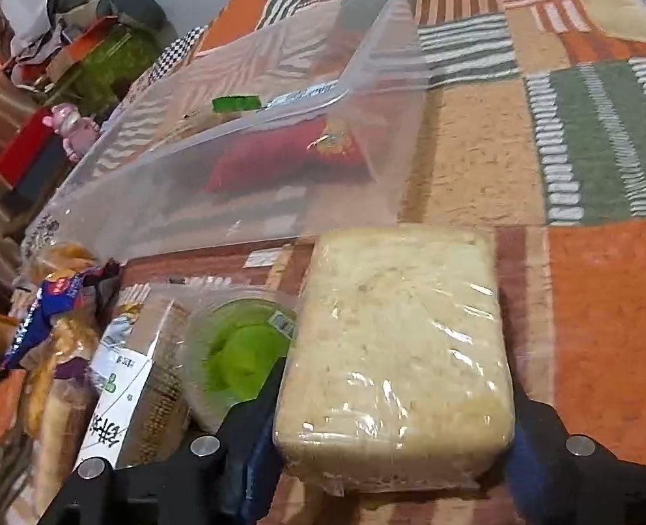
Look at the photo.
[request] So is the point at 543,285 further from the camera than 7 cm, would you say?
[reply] yes
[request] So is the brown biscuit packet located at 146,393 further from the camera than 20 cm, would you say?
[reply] no
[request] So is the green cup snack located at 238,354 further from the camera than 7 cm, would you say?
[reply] yes
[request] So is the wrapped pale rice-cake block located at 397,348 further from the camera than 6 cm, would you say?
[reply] yes
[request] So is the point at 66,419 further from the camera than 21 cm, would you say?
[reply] no
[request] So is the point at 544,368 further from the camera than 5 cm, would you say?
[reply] yes
